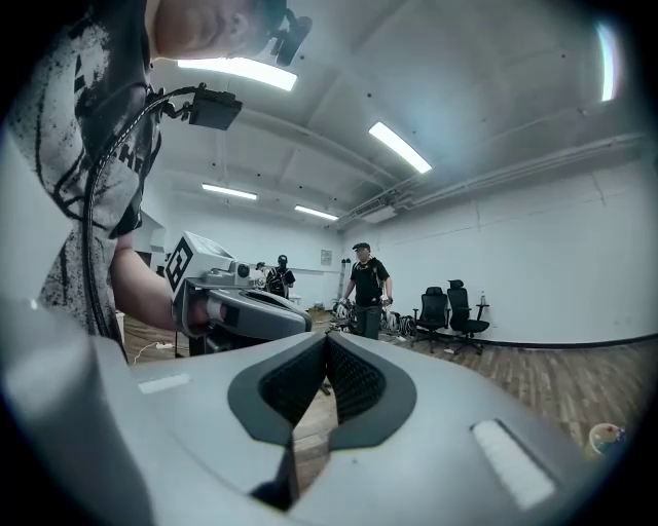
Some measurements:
Prompt: Guess how far the spot at pixel column 197, row 228 is from the lens. Give it in m. Number only.
Response: 3.55

Prompt: Find the distance between the spot at pixel column 341, row 232 and the spot at pixel column 365, row 171. Give it in m. Number only.
Response: 3.13

Prompt: Quick one: the spot at pixel column 341, row 232 or the spot at pixel column 440, row 174, which is farther out from the camera?
Response: spot at pixel column 341, row 232

Prompt: how far away is the spot at pixel column 342, row 138 from the camera in this shot
Give it in m. Number only.
Response: 2.36

Prompt: the depth at the spot at pixel column 365, row 171, in m? Number only.
Response: 3.00

Prompt: how about the spot at pixel column 439, row 250, is it farther than 2 metres from the camera
Response: yes

Prompt: How far off is the spot at pixel column 440, row 174 from the spot at pixel column 306, row 136, in m? Number only.
Response: 2.69

Prompt: Kindly provide the distance between the spot at pixel column 439, row 250 and the spot at pixel column 197, row 228. Give it in m. Number only.
Response: 6.09

